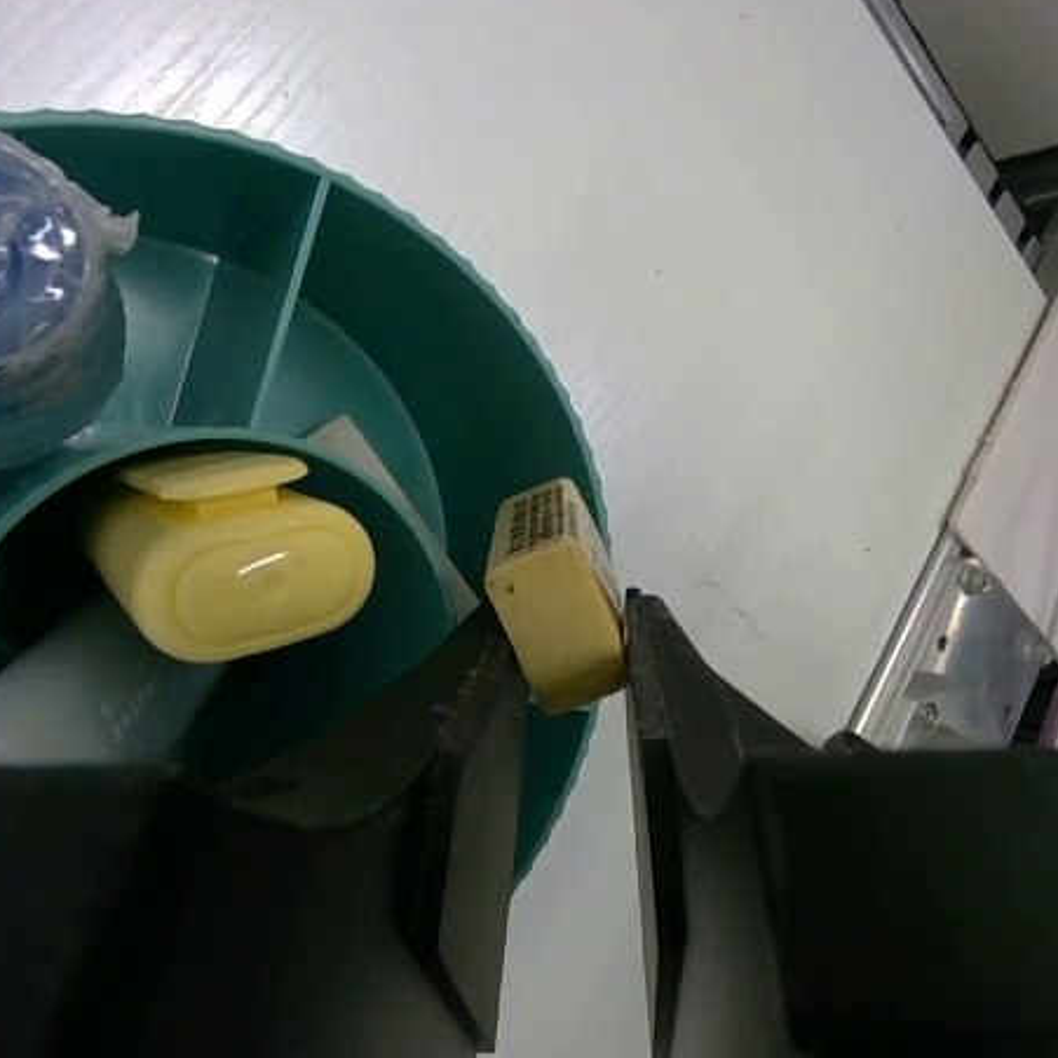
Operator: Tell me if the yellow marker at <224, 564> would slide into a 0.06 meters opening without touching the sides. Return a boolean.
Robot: true
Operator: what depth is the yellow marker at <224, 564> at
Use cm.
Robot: 8.6 centimeters
